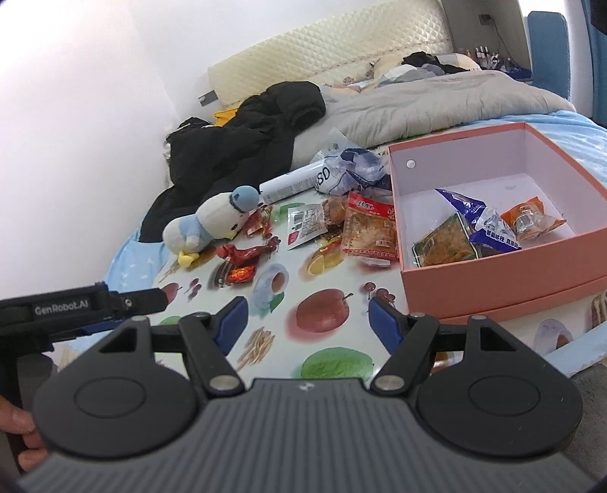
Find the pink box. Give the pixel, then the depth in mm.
(493, 281), 238 millimetres

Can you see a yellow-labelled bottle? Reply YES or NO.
NO

